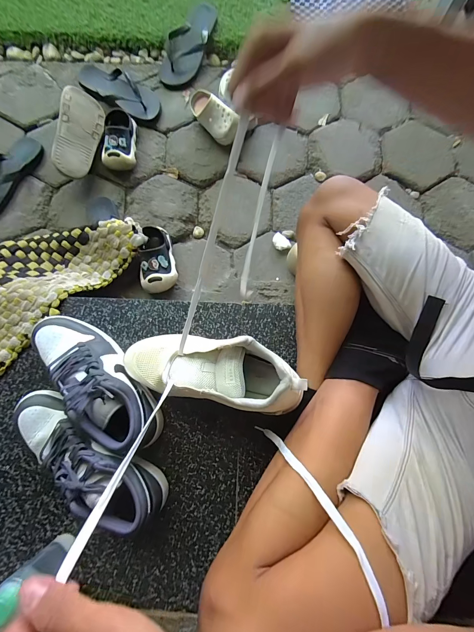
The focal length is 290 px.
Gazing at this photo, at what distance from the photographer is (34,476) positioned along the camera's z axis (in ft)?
1.611

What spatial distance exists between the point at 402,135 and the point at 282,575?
1.011 m

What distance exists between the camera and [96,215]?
29.24 inches

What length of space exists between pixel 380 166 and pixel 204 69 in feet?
1.943

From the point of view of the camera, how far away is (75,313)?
0.553 m

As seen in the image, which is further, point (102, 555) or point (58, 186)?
point (58, 186)

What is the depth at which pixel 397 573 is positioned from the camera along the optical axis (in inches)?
11.33

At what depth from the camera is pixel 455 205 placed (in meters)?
0.773

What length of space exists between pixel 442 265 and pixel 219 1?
1055mm

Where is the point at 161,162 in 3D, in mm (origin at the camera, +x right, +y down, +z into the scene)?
(-214, -438, 821)

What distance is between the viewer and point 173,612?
443mm

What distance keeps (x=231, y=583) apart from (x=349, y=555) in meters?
0.124

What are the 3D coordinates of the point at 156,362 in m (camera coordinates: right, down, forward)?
(-0.131, 0.075, 0.470)

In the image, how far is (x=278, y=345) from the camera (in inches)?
21.35

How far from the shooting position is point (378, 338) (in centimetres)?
46.5

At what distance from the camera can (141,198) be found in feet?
2.551

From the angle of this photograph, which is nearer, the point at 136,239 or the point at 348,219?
the point at 348,219

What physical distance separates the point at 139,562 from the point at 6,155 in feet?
3.392

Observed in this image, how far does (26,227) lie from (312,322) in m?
0.784

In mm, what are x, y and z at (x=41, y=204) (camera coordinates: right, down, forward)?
(-526, -301, 774)

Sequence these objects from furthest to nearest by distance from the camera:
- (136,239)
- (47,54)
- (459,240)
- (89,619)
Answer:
1. (47,54)
2. (459,240)
3. (136,239)
4. (89,619)

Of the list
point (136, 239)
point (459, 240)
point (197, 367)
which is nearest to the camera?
point (197, 367)

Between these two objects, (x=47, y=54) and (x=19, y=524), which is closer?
(x=19, y=524)
